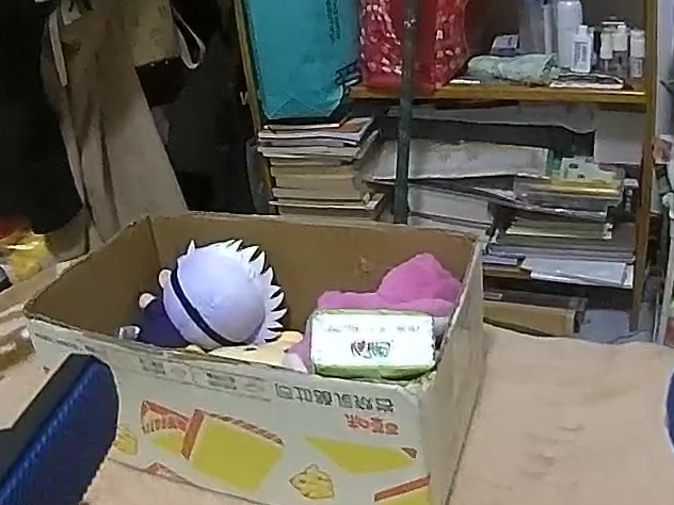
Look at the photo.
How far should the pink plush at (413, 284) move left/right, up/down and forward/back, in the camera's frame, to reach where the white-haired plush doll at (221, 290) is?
12.3cm left, 1.2cm down, 3.7cm forward
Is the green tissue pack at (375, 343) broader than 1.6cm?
yes
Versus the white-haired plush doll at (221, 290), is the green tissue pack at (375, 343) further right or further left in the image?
right
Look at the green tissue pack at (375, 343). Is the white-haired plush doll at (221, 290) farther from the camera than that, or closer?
farther
